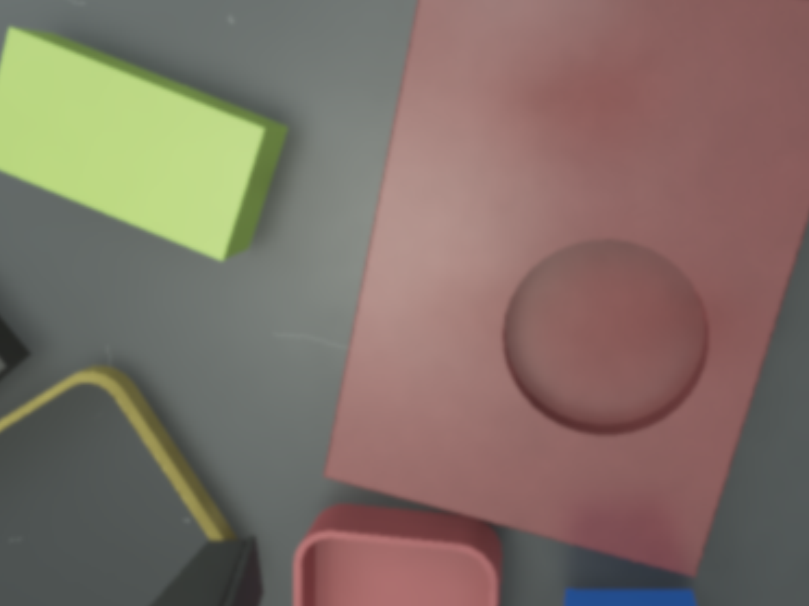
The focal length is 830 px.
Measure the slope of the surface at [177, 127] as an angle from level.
Around 0°.

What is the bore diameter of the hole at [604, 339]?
Around 0.044 m.

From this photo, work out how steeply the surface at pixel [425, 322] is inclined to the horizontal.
Around 0°.

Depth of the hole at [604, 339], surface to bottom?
Around 0.007 m.

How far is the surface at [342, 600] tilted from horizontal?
Around 0°.

